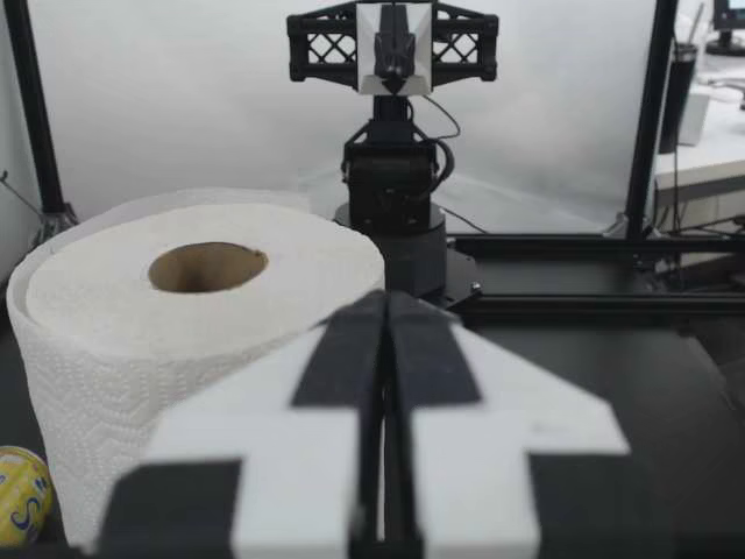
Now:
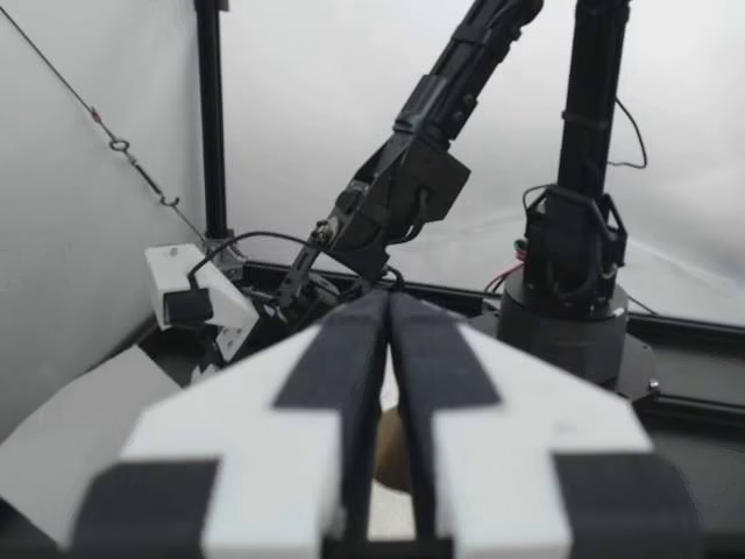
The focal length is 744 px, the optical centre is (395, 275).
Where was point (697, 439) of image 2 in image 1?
[514, 324]
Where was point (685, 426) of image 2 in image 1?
[503, 316]
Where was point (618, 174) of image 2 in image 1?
[430, 110]
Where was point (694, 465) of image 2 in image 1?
[511, 343]
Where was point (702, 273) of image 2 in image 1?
[515, 193]
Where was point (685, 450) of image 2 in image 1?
[503, 333]
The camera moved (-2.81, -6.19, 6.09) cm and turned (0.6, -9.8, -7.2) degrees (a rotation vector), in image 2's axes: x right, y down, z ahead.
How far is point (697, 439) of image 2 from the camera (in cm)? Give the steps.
In image 1: (514, 324)
Lens distortion: small
With the camera's turn undone = (514, 324) rotated by (-0.6, 9.8, 7.2) degrees = (641, 357)
Parallax in y = 357 - 439 = -82 px
Pixels from centre = 357 - 275 = 82 px
Depth = (focal length × move down - pixels from centre × move ahead) / parallax = (744 × (-6.19) - 82 × 6.09) / (-82) = (-4605.36 - 499.38) / (-82) = -5104.74 / (-82) = 62.3 cm
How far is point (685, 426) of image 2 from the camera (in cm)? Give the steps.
In image 1: (503, 316)
Lens distortion: small
With the camera's turn undone = (503, 316) rotated by (-0.6, 9.8, 7.2) degrees = (631, 348)
Parallax in y = 348 - 426 = -78 px
Pixels from centre = 348 - 275 = 73 px
Depth = (focal length × move down - pixels from centre × move ahead) / parallax = (744 × (-6.19) - 73 × 6.09) / (-78) = (-4605.36 - 444.57) / (-78) = -5049.93 / (-78) = 64.7 cm
